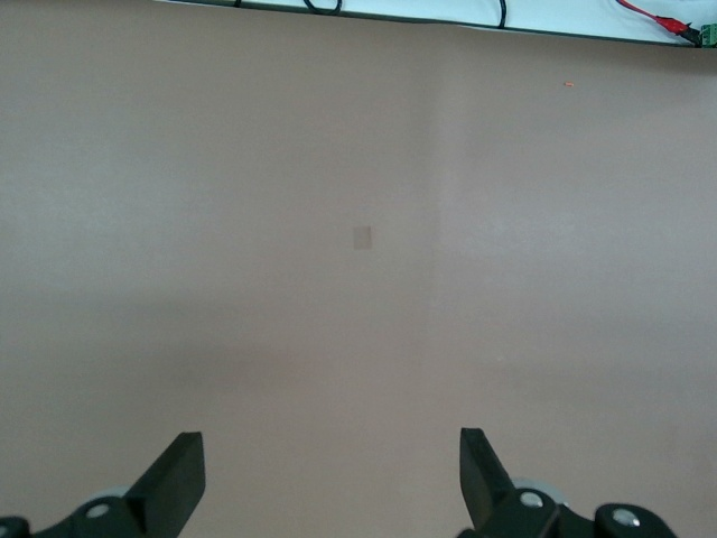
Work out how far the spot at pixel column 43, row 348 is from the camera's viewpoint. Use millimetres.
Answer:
555 millimetres
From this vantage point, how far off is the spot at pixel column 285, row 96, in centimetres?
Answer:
55.5 centimetres
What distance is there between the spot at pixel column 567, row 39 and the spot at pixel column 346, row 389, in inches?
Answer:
21.5 inches
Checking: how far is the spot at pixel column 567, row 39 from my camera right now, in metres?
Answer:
0.568 metres
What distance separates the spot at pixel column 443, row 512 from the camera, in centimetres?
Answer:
59.2 centimetres
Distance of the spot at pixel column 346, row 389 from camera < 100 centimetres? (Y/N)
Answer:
Y
